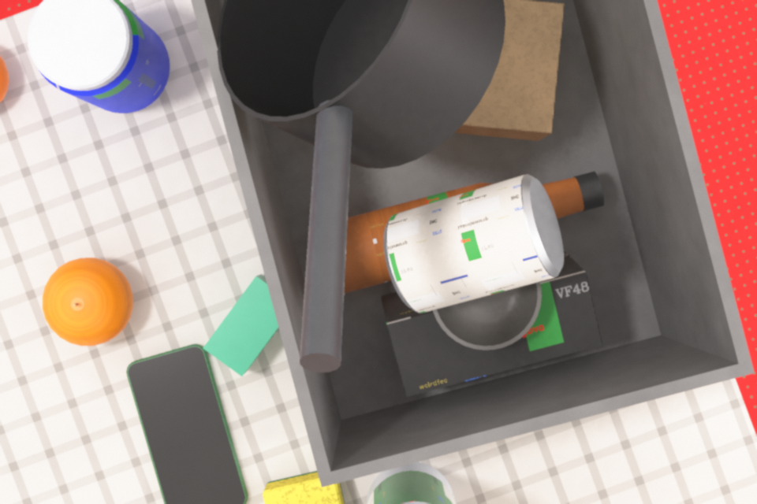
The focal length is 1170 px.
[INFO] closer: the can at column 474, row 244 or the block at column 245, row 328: the can
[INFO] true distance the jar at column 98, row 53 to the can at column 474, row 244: 306 mm
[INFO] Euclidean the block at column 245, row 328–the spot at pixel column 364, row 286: 104 mm
